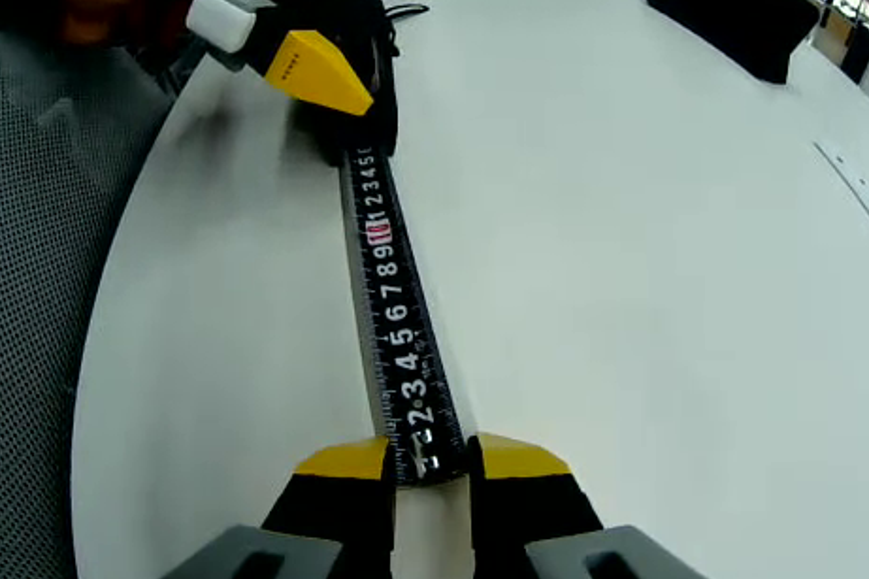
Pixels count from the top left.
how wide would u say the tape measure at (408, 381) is about 0.9 inches
